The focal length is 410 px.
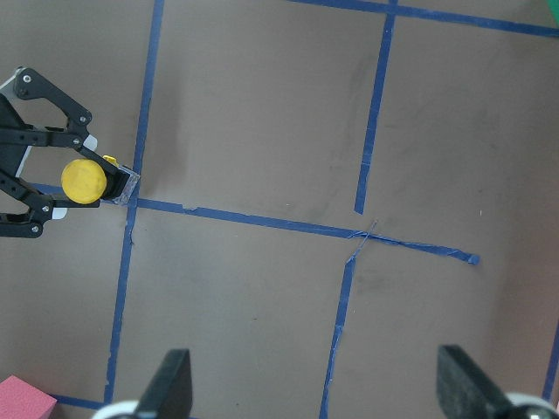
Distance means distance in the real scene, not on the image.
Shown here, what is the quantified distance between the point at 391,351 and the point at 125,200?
32.9 cm

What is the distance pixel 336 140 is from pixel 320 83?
0.061 metres

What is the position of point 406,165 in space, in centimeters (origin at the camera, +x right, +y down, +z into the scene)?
(13.3, -4.8, 42.7)

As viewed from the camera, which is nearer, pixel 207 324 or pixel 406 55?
pixel 406 55

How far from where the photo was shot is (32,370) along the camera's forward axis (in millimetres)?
458

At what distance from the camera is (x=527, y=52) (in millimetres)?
414

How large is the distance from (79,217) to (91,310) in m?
0.104

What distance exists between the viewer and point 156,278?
445 millimetres

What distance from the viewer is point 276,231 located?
437 millimetres

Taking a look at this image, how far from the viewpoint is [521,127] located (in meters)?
0.420

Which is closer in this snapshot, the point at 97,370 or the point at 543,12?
the point at 543,12

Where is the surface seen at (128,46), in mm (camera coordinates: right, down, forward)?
(-160, -174, 428)

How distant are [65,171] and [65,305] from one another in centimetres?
19.0

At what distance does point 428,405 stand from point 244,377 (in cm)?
20.5

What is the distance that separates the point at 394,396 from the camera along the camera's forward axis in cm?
44.6

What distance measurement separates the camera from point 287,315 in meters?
0.443

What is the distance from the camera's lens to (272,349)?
17.59 inches

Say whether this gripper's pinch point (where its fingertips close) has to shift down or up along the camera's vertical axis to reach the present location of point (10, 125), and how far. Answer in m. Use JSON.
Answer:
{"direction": "up", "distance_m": 0.120}

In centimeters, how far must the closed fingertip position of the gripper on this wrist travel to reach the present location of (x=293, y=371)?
31.1

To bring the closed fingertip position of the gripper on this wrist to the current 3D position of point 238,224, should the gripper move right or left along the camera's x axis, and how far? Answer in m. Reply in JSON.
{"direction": "left", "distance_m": 0.057}

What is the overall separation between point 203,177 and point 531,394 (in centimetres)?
42.9

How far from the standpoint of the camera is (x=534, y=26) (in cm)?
41.2

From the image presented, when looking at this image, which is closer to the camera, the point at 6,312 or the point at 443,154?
the point at 443,154

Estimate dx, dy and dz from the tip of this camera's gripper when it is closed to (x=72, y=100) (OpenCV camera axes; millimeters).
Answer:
(-173, -143, 152)

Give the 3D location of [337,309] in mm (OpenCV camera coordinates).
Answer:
(62, 107, 441)
